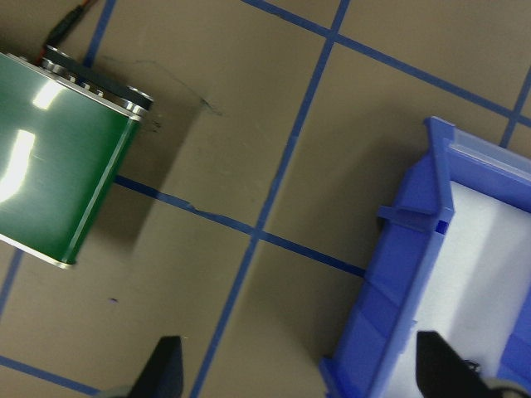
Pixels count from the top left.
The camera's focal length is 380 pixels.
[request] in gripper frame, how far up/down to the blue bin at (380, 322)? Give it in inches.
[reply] Move the gripper 3.2 in down.
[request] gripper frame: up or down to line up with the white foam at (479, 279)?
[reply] Shift down.
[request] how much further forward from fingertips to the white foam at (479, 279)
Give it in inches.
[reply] Still 11.5 in.
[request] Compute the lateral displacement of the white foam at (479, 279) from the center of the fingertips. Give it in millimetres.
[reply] For the white foam at (479, 279): 241 mm right.
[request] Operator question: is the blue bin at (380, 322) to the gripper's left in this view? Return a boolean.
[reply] False
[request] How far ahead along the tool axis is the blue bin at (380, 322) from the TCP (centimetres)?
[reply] Estimated 20.3 cm.
